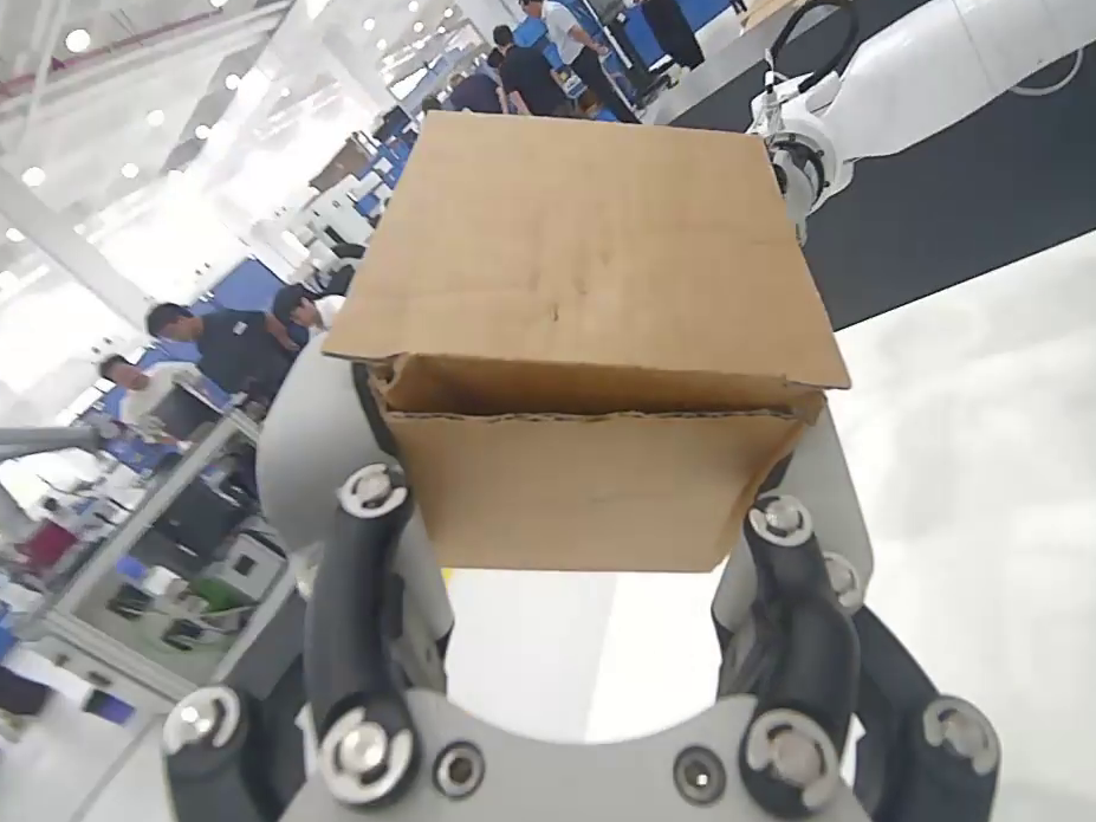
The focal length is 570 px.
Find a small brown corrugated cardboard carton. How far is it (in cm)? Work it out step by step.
Pixel: (589, 324)
Endpoints: (328, 336), (837, 351)
Size in pixels = √((837 − 328)² + (351 − 336)²) = 509 px
True size ≈ 8.1 cm
Distance = focal length × true size / size in pixels = 570 × 8.1 / 509 = 9.1 cm
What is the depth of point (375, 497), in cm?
8.2
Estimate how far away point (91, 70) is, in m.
6.217
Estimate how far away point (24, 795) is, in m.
3.679
